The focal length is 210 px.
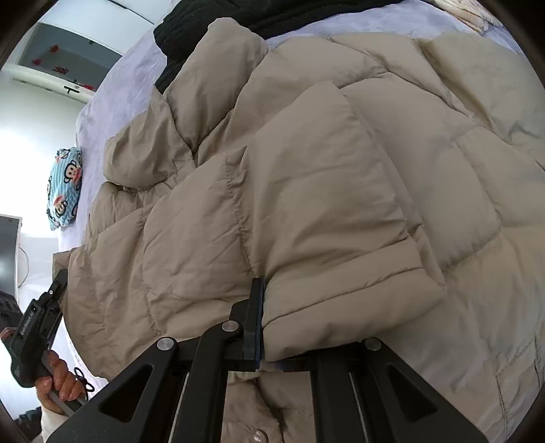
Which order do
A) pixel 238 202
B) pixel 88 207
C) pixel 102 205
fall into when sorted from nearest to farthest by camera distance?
pixel 238 202, pixel 102 205, pixel 88 207

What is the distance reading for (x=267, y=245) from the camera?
0.313ft

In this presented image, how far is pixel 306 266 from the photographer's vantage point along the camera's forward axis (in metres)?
0.08

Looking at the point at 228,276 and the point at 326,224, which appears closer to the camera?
the point at 326,224

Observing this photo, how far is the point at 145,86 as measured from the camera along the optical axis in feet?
1.03

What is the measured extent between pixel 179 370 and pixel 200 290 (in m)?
0.06

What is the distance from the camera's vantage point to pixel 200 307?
0.12m

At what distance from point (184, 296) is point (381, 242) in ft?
0.36

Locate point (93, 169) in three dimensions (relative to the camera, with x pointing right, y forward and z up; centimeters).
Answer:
(-46.3, 40.2, 16.5)

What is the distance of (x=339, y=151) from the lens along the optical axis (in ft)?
0.25

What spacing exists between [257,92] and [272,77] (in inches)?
0.67

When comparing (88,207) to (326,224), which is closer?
(326,224)

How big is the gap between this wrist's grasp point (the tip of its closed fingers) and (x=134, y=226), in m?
0.14

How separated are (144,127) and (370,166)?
0.20 m

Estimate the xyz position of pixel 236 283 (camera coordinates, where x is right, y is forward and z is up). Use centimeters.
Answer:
(-1.7, 11.5, -2.9)

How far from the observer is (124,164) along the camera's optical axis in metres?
0.18

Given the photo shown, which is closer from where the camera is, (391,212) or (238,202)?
(391,212)

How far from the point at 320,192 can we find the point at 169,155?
0.16m

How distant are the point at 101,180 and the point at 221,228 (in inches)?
16.48

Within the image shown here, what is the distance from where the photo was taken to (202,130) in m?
0.17

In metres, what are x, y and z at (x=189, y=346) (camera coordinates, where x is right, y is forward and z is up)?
(-0.031, 0.071, -0.045)

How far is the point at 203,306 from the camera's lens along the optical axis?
118 mm

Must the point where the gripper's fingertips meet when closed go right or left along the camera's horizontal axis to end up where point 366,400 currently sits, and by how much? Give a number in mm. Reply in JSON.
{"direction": "right", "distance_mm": 32}

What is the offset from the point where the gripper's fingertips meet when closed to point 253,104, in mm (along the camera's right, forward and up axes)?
(-12, 11, 133)

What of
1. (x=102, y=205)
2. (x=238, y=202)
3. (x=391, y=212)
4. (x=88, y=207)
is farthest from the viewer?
(x=88, y=207)

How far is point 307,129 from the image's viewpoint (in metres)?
0.08

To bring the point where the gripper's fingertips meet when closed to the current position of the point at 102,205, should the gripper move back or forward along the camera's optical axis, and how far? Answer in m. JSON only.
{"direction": "forward", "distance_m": 0.078}
